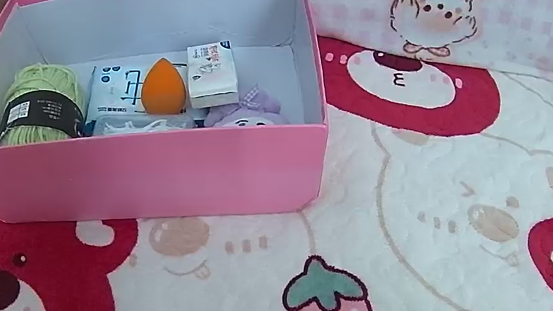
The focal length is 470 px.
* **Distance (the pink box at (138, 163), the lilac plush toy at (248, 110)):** 0.12m
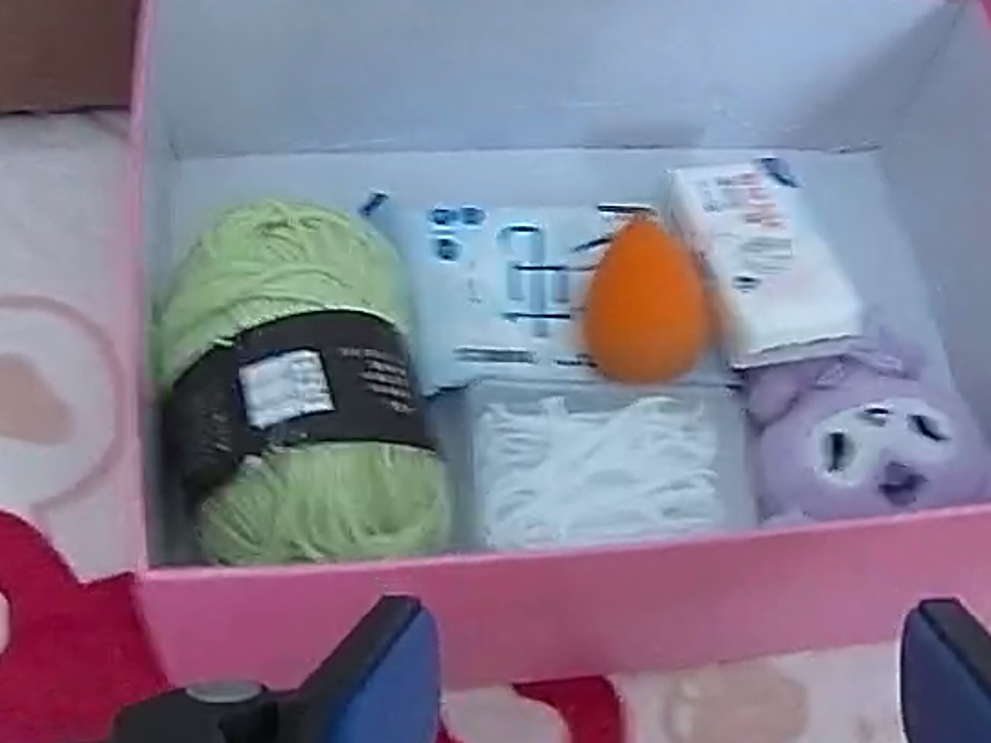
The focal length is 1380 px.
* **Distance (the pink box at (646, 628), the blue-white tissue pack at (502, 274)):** 0.13m
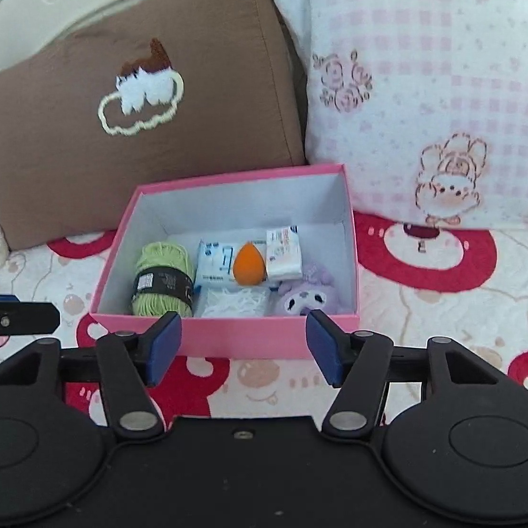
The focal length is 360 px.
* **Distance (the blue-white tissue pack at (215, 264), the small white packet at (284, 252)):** 0.10m
